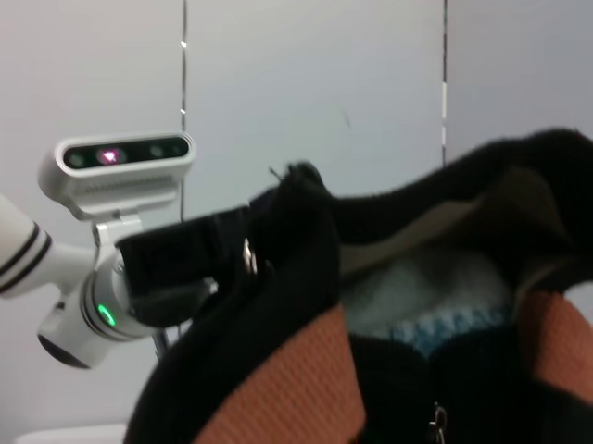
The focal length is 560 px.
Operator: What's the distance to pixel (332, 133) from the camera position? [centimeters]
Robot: 81.2 centimeters
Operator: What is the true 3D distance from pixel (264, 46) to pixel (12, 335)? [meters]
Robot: 0.499 meters
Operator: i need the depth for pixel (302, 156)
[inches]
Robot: 31.4 inches
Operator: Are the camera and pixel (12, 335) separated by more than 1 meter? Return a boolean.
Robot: False
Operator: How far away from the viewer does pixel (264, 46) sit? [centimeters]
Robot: 78.6 centimeters
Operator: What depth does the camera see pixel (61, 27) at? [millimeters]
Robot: 714 millimeters
